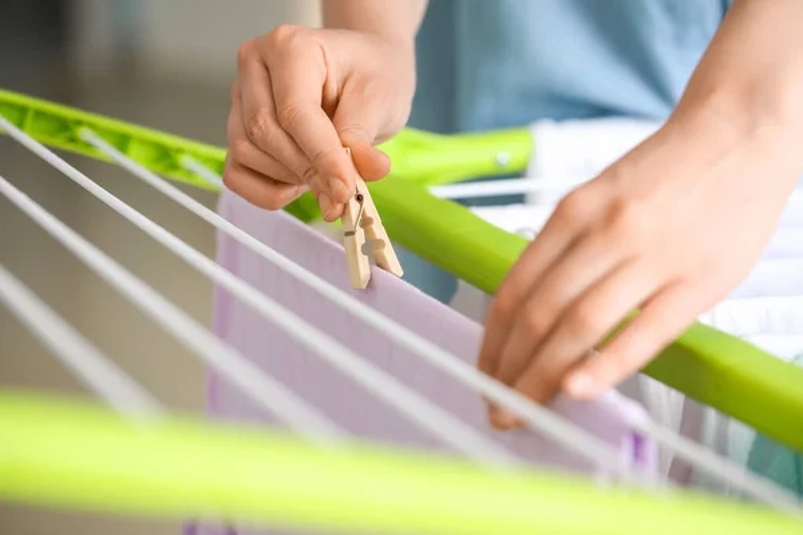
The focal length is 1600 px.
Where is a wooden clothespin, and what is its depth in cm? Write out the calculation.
Position in the image: (366, 238)
Edges: (348, 149), (367, 285)
Size in pixels = √((367 − 348)² + (285 − 149)²) = 137 px
True size ≈ 6.6 cm
Depth = focal length × true size / size in pixels = 1600 × 6.6 / 137 = 77.1 cm
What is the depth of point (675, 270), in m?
0.629
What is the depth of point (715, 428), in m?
0.781
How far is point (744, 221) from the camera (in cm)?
64.4
